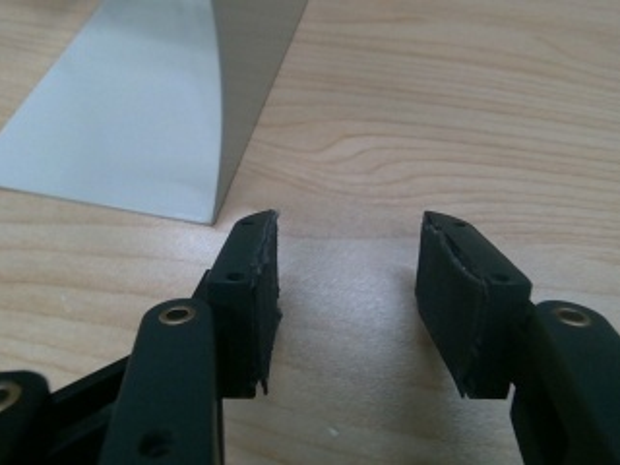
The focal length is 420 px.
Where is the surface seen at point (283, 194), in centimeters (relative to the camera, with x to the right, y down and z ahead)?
(-0.8, -1.2, 12.9)

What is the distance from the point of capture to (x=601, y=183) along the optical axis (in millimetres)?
127

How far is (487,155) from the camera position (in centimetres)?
13.4

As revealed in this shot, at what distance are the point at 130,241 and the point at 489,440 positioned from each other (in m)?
0.106

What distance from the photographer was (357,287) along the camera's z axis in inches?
4.44

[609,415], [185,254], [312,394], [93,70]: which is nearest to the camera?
[609,415]

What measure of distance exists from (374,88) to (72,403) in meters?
0.132

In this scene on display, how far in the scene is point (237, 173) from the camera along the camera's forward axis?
0.439 ft

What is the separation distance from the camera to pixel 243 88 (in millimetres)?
124

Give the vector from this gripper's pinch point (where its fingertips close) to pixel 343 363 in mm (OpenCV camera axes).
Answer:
(-2, 26, -9)

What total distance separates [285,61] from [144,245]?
3.47 inches

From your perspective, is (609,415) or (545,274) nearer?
(609,415)

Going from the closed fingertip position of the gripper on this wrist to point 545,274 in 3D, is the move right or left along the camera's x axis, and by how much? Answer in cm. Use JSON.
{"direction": "right", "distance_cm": 5.4}

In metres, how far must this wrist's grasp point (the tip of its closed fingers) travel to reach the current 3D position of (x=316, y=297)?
0.014

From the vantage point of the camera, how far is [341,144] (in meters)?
0.138

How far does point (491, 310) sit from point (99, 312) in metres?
0.096

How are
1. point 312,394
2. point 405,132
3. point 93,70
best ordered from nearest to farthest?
point 312,394 < point 405,132 < point 93,70

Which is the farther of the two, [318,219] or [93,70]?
[93,70]

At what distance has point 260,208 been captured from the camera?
0.415ft

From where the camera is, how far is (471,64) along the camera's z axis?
156mm

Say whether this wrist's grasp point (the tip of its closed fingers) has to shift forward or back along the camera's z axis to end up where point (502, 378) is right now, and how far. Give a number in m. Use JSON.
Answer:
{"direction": "back", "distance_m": 0.040}

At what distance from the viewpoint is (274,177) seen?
0.435 feet

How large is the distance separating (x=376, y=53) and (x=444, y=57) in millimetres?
26

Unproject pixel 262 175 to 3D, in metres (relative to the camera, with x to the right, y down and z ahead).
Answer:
(-0.015, -0.018, 0.133)

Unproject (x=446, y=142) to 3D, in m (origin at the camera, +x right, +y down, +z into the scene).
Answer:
(0.045, -0.030, 0.137)

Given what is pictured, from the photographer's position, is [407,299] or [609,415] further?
[407,299]
